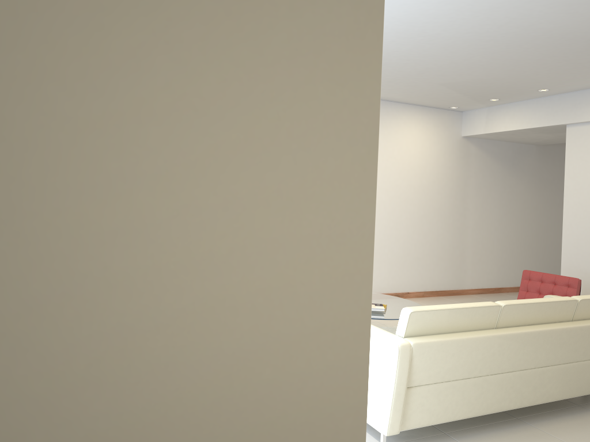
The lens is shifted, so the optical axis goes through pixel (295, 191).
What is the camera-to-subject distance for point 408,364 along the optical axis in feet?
10.00

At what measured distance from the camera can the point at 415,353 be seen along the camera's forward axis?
307 centimetres

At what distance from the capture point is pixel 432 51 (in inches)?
214

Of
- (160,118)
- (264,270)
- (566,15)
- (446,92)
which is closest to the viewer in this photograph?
(160,118)

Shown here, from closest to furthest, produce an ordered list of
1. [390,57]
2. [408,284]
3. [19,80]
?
1. [19,80]
2. [390,57]
3. [408,284]

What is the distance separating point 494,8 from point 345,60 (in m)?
3.68

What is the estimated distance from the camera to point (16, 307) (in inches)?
31.4

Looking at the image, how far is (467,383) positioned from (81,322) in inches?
121

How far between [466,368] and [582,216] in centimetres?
462

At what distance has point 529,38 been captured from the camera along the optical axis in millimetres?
4885

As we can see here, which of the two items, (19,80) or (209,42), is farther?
(209,42)

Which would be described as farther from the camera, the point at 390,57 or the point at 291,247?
the point at 390,57

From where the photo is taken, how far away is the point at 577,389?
3860 millimetres

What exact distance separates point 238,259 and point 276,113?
0.95 feet

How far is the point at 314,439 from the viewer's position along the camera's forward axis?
3.38 feet

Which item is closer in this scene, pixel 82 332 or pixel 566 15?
pixel 82 332

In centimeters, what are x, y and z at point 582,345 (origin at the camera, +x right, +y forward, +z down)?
(213, 377, 114)

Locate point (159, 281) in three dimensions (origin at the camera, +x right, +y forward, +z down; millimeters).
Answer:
(-237, 892, 159)

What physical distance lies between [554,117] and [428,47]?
3.04 metres

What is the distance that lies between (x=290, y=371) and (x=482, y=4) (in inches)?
154

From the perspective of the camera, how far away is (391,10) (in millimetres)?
4321

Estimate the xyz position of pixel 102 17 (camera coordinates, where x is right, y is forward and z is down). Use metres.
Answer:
(-0.32, 0.85, -0.29)

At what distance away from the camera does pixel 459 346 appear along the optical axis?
127 inches
